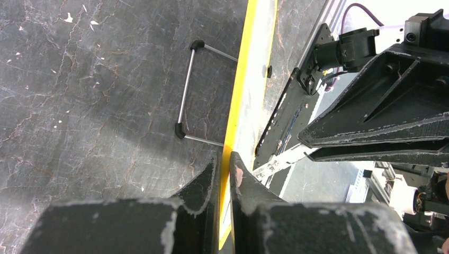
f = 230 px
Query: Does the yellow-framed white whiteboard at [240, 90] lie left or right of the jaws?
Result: Right
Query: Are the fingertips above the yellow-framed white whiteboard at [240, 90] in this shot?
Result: No
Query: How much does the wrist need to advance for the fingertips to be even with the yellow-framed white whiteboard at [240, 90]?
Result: Approx. 1.4 in
